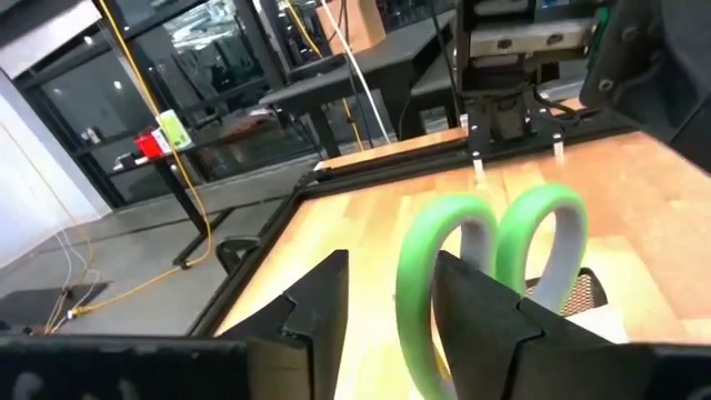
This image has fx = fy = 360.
When you look at this photo, can you tell me which of the two, the spot at pixel (642,167) or the scissor handles at pixel (488,261), is positioned farther away from the camera that took it? -> The spot at pixel (642,167)
When you look at this photo, can you tell me which of the two, the spot at pixel (494,236) or the spot at pixel (42,293), is positioned farther away from the camera that took it? -> The spot at pixel (42,293)
When you look at this photo, can you tell me which of the two, the spot at pixel (126,322) or the spot at pixel (38,222), is positioned farther away from the camera that took it? -> The spot at pixel (38,222)
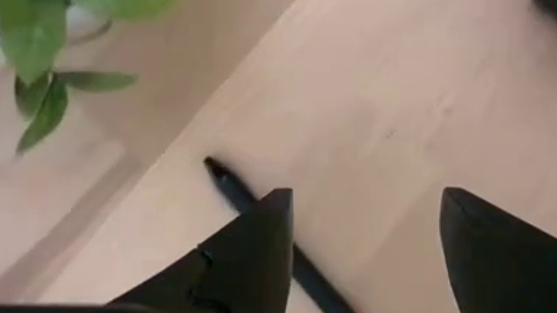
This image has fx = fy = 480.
When you look at this photo, can you tell me which of the two, the spot at pixel (158,244) or the spot at pixel (510,279), is positioned farther away from the camera that took it? -> The spot at pixel (158,244)
